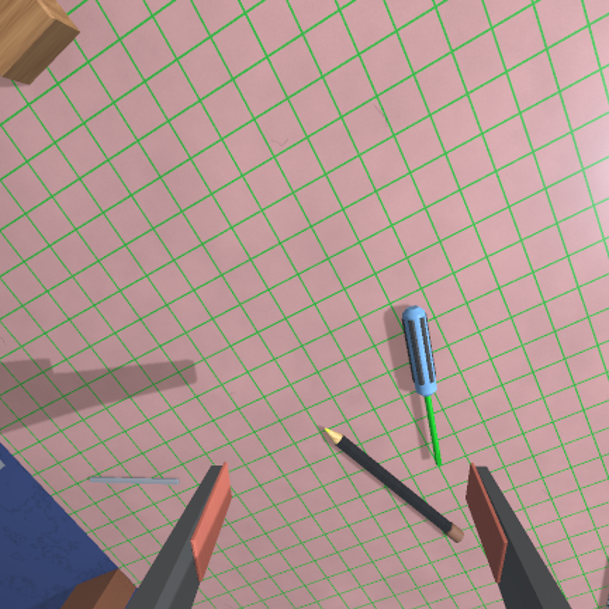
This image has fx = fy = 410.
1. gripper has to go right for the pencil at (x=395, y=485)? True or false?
True
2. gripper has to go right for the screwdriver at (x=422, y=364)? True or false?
True
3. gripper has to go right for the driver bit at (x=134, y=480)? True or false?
False
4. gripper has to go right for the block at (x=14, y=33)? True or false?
False
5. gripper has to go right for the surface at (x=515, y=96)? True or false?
True
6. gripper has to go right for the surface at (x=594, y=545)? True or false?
True
